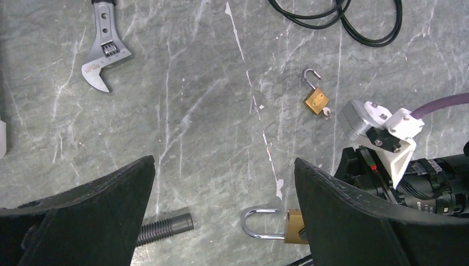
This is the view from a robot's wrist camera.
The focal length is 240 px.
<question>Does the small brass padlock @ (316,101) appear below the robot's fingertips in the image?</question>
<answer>no</answer>
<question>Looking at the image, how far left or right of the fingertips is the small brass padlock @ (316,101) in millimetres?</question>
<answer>right 142</answer>
